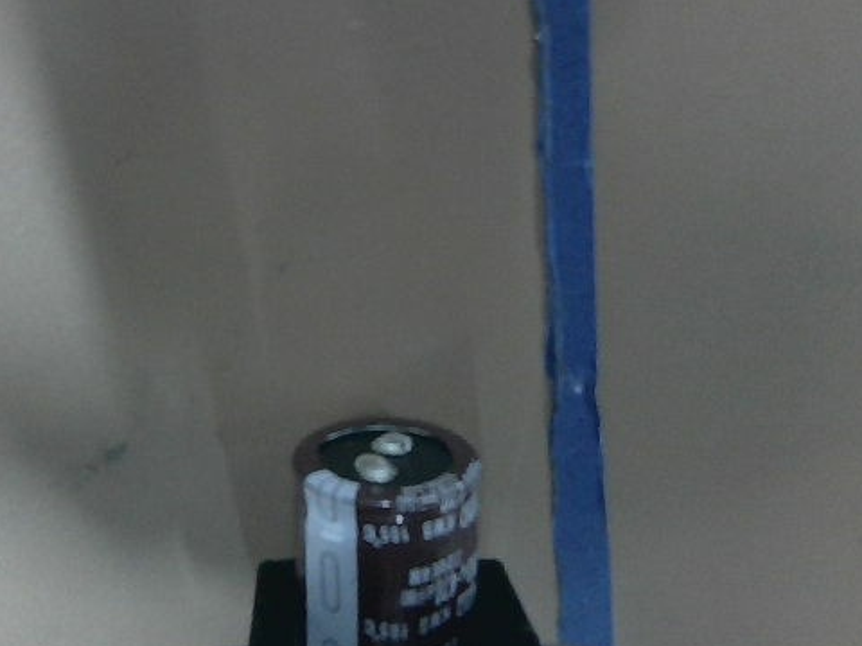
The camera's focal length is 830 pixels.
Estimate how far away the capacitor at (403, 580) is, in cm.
13.5
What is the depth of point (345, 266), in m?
0.144
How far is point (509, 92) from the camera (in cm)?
13.7
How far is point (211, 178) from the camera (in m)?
0.139
